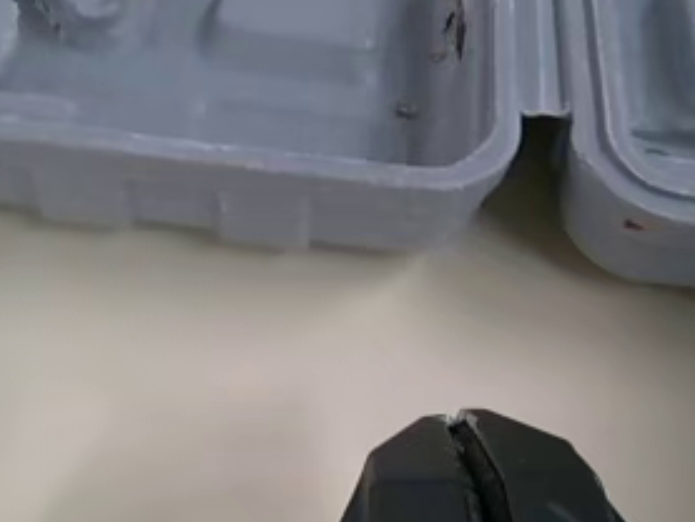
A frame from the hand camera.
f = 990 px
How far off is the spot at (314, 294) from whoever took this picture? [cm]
15.0

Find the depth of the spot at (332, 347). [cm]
14.5

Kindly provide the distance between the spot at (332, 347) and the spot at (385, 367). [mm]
8

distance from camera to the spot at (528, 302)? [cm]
15.2

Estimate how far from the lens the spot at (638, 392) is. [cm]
14.4

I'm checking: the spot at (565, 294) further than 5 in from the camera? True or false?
True

